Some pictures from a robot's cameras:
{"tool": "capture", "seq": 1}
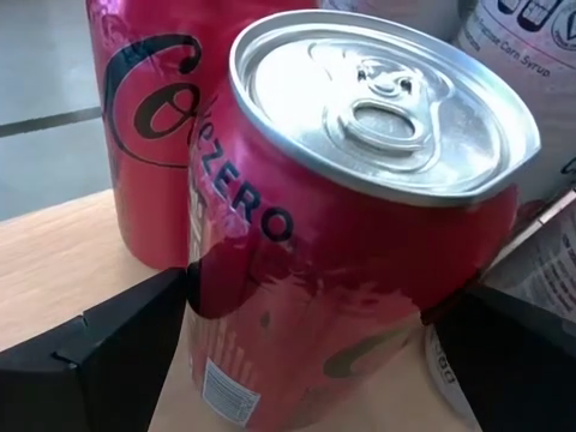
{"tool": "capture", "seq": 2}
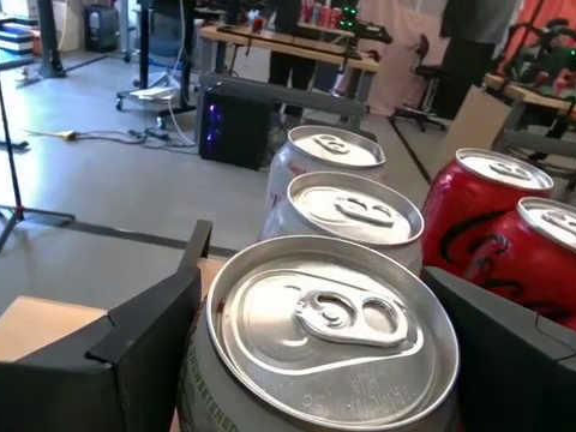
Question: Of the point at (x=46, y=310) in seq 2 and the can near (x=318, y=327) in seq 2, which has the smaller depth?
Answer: The can near (x=318, y=327) in seq 2

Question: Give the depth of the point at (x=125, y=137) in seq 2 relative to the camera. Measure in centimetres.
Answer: 297.0 centimetres

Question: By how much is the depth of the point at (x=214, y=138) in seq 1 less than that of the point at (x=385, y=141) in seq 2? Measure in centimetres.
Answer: 370.0 centimetres

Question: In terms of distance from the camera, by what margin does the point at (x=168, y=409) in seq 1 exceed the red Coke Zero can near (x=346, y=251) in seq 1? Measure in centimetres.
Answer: 7.2 centimetres

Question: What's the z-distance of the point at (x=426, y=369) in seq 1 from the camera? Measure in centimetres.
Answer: 17.2 centimetres

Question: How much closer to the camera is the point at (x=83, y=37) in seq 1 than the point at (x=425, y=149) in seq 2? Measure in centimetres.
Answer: 175.2 centimetres

